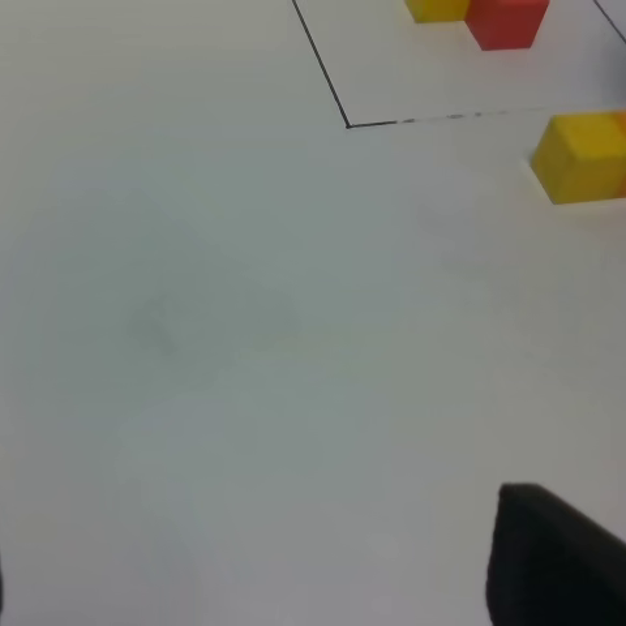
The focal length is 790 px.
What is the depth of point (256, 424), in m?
0.403
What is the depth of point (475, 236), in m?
0.487
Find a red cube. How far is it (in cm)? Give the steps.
Position in the image: (504, 25)
Opposite edges: (468, 25), (539, 25)
Size in pixels = 539 − 468 = 71 px
Physical size ≈ 5.1 cm
Distance = focal length × physical size ÷ size in pixels = 790 × 5.1 ÷ 71 = 56.7 cm
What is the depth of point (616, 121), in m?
0.496
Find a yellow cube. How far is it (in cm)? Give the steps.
Position in the image: (582, 159)
Opposite edges: (580, 115), (585, 200)
Size in pixels = √((585 − 580)² + (200 − 115)²) = 85 px
Physical size ≈ 5.2 cm
Distance = focal length × physical size ÷ size in pixels = 790 × 5.2 ÷ 85 = 48.3 cm
